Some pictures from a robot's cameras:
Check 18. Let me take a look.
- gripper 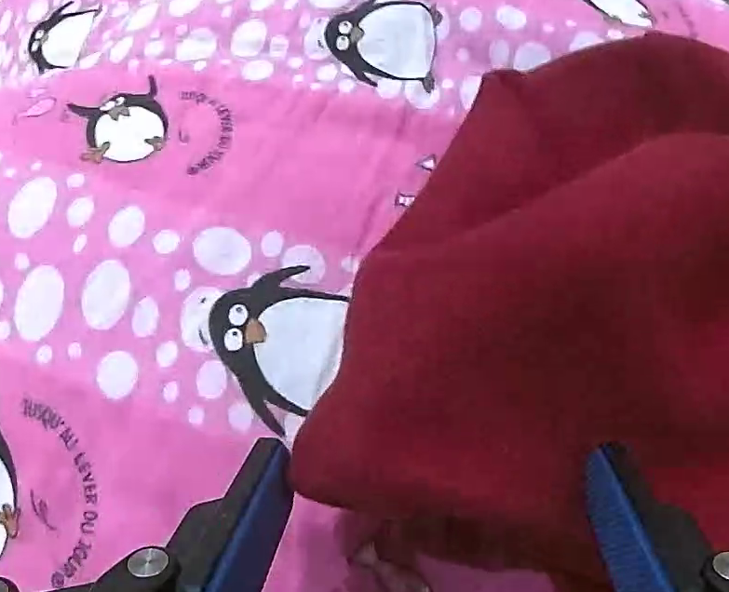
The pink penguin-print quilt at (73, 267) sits 17 centimeters from the camera.
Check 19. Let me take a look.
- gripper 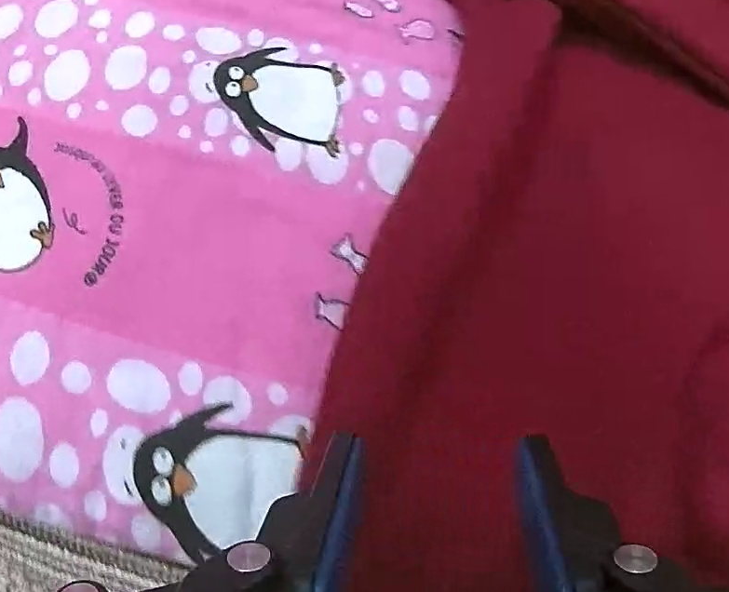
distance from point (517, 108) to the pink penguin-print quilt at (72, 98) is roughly 17 centimeters
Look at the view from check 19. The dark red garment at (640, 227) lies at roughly 21 centimeters from the camera.
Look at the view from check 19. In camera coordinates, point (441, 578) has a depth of 15 centimeters.
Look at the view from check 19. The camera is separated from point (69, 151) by 18 centimeters.
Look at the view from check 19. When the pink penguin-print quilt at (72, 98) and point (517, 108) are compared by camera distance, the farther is point (517, 108).
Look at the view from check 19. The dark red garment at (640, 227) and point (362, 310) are 12 centimeters apart.
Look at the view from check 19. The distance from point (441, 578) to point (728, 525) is 10 centimeters.
